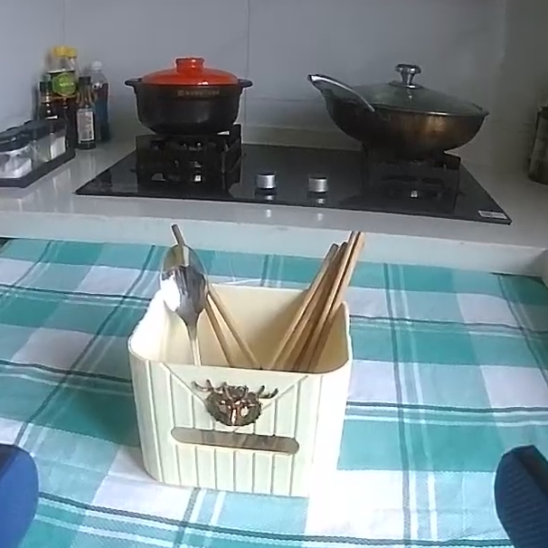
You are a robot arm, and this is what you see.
Width-wise, the red-lidded pot comes in at 20.2 cm.
The estimated distance from the red-lidded pot located at (184, 99) to the metal spoon located at (184, 283) is 63.1 cm.
Depth-wise, of the metal spoon and the red-lidded pot, the nearer is the metal spoon.
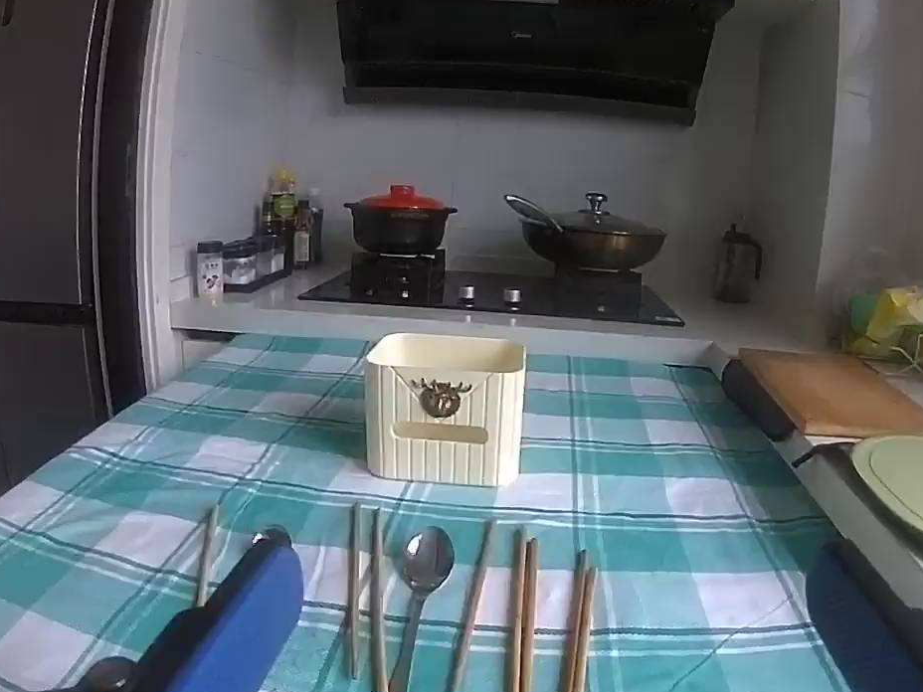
The estimated distance from the red-lidded pot located at (404, 222) to the wooden cutting board located at (830, 393) is 89.6 cm.
Depth-wise, of the wooden cutting board located at (830, 393) and the red-lidded pot, the nearer is the wooden cutting board.
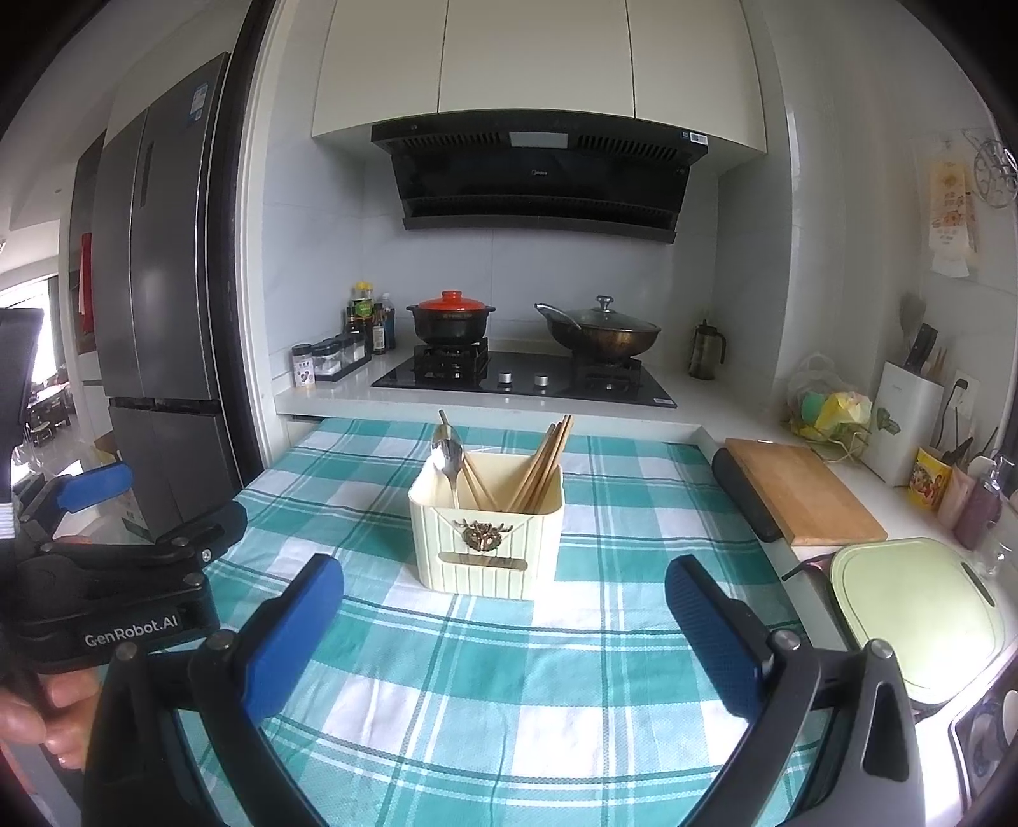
The estimated distance from the wooden board located at (814, 509) to the red-lidded pot located at (450, 320) is 92.7 cm.
Depth-wise, of the wooden board and the red-lidded pot, the nearer is the wooden board.
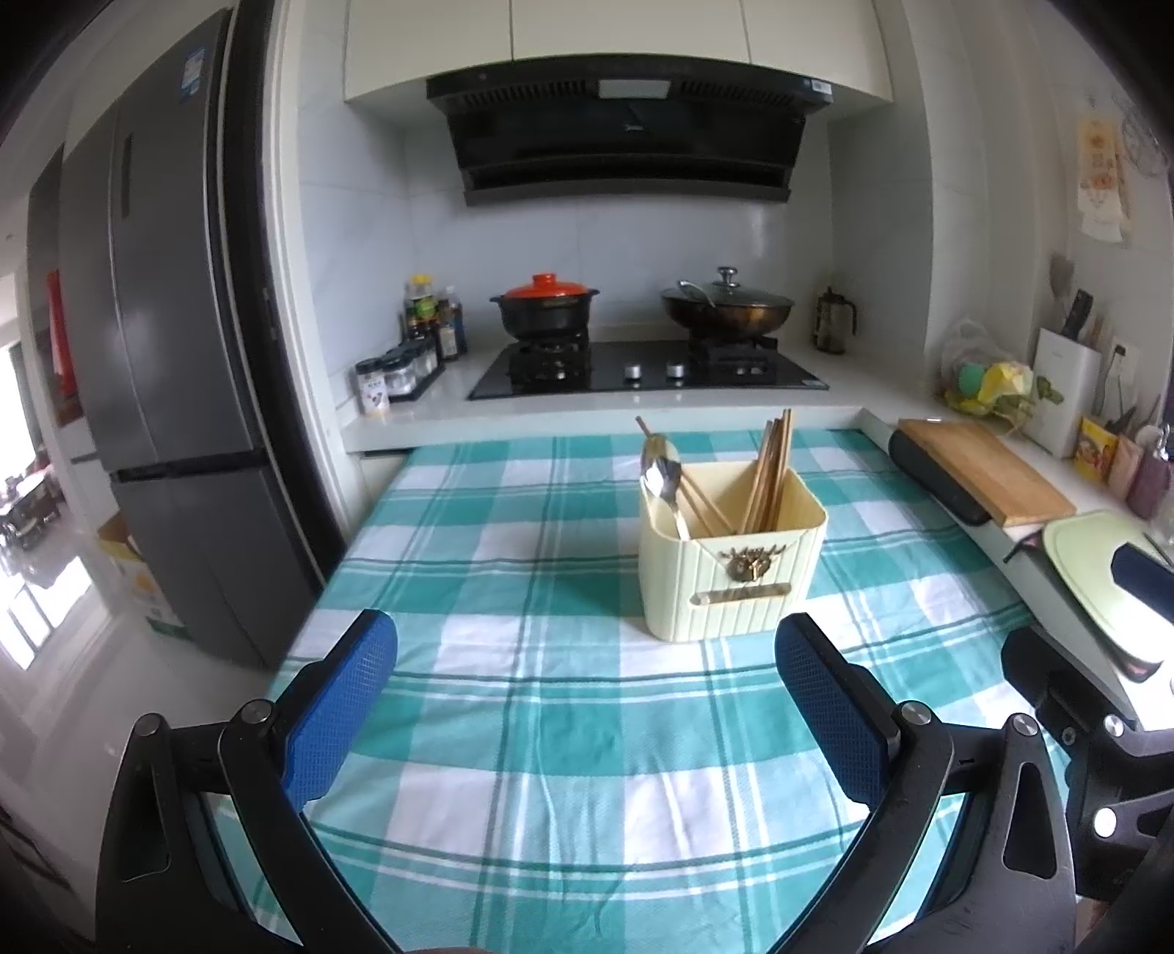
The estimated distance from the grey fridge located at (242, 439) to the red-lidded pot located at (548, 306) is 71.7 cm.
